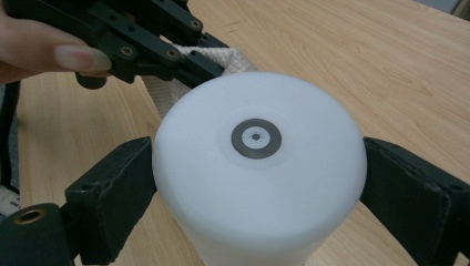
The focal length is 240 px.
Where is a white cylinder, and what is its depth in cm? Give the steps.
Pixel: (259, 163)
Endpoints: (153, 169), (366, 169)
Span in pixels = 366 - 153 = 213 px
Physical span ~ 6.9 cm
Depth = focal length * physical span / span in pixels = 240 * 6.9 / 213 = 7.8 cm
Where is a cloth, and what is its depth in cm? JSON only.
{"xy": [166, 91], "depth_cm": 15.3}
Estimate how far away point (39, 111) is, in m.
0.284
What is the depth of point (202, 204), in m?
0.070
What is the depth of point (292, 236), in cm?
6.4
